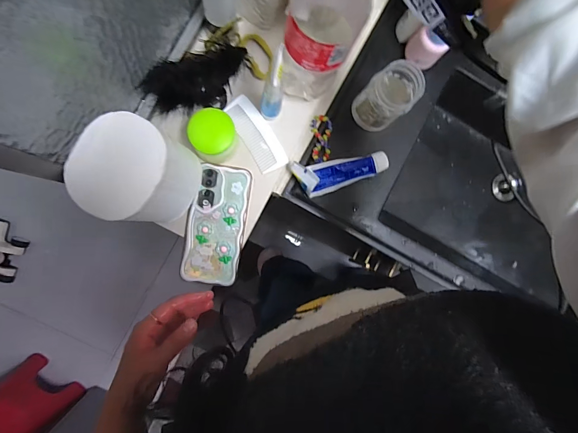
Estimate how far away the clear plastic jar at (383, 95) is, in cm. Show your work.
Endpoints: (358, 125), (417, 66)
True size ≈ 13.4 cm
Size in the image = √((417 − 358)² + (125 − 66)²) = 83 px
Focal length ≈ 330 px
Distance from the camera = focal length × true size ÷ size in the image = 330 × 13.4 ÷ 83 = 53.3 cm
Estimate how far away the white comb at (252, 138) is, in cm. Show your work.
Endpoints: (234, 99), (277, 169)
True size ≈ 11.9 cm
Size in the image = √((277 − 234)² + (169 − 99)²) = 82 px
Distance from the camera = focal length × true size ÷ size in the image = 330 × 11.9 ÷ 82 = 47.9 cm
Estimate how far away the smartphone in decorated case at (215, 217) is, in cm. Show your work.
Endpoints: (225, 165), (206, 283)
True size ≈ 16.7 cm
Size in the image = √((225 − 206)² + (283 − 165)²) = 120 px
Distance from the camera = focal length × true size ÷ size in the image = 330 × 16.7 ÷ 120 = 45.9 cm
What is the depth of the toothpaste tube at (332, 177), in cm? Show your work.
Endpoints: (291, 173), (389, 161)
True size ≈ 16.7 cm
Size in the image = √((389 − 291)² + (173 − 161)²) = 99 px
Distance from the camera = focal length × true size ÷ size in the image = 330 × 16.7 ÷ 99 = 55.7 cm
